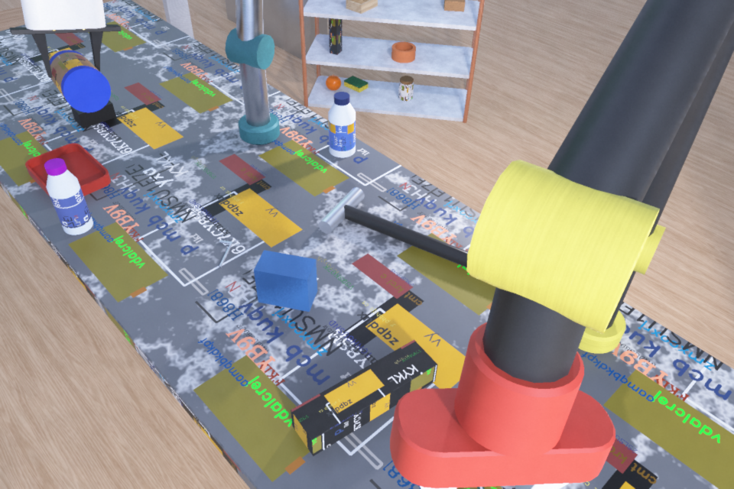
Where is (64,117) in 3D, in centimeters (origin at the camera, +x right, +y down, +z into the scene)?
(-64.6, -27.2, 133.2)

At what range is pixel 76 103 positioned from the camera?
0.75 m

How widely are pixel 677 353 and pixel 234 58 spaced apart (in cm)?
89.6

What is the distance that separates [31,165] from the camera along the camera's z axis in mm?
1188

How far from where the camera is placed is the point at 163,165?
1.21m

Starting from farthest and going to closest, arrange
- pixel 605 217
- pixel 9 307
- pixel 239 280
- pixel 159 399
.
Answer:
pixel 9 307, pixel 159 399, pixel 239 280, pixel 605 217

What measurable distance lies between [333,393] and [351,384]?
2.6cm

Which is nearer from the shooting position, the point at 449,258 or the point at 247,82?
the point at 449,258

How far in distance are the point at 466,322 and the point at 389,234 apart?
21.4 centimetres

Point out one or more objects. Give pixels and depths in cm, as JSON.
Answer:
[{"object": "block", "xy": [286, 280], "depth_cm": 90.7}]

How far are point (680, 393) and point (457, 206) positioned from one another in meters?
0.47

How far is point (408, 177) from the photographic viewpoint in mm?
1197

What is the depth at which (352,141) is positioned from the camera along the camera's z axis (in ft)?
4.03

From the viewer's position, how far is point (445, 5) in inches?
98.92

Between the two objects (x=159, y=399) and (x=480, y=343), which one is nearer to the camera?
(x=480, y=343)

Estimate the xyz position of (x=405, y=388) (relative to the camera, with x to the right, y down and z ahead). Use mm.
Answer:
(50, 188, 814)

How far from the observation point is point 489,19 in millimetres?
3509

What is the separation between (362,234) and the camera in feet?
3.52
